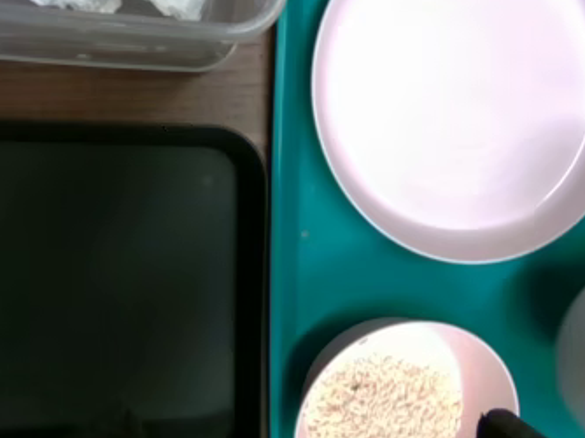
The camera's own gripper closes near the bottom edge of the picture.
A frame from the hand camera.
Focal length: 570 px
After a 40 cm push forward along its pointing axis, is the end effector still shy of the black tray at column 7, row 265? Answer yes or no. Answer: No
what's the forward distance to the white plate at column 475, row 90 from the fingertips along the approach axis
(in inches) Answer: 9.7 in from the fingertips.
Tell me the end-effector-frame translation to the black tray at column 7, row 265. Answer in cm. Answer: It's 15.1 cm to the left, 6.7 cm down and 17.5 cm forward in the gripper's frame.
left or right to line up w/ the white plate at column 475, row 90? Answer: Right, I think.
